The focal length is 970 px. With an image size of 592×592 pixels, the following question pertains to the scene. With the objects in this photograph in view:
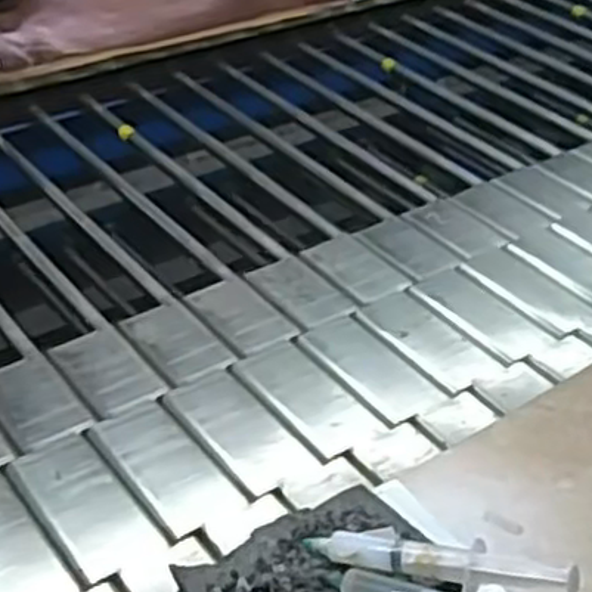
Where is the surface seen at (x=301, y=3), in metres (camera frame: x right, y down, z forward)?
(0.008, -0.390, 1.328)

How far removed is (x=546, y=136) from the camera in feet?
3.78

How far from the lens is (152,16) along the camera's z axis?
4.026ft

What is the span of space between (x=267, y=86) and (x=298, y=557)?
2.684 feet

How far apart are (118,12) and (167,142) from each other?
218mm

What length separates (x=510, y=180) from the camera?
1045 millimetres

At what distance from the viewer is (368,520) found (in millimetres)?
530

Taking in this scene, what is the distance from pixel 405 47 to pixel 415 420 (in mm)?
749

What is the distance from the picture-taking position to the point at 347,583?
484 millimetres

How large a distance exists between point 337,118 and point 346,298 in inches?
15.80

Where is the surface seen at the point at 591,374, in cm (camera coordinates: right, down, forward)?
(22.0, 5.8, 72.0)

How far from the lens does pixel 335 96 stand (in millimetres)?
1212

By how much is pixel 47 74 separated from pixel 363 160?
37.2cm

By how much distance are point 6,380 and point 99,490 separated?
0.462 feet

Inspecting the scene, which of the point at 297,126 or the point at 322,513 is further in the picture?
the point at 297,126

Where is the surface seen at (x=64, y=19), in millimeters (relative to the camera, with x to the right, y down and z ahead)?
(-280, -333, 1194)

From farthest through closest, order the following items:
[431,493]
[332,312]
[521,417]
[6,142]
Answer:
[6,142], [332,312], [521,417], [431,493]

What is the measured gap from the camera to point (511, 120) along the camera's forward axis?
1.20m

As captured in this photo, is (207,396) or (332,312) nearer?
(207,396)

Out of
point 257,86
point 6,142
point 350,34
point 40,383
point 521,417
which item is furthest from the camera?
point 350,34

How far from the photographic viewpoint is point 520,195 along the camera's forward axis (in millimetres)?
1021

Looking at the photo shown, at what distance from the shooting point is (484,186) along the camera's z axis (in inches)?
40.53

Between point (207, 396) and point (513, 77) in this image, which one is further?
point (513, 77)
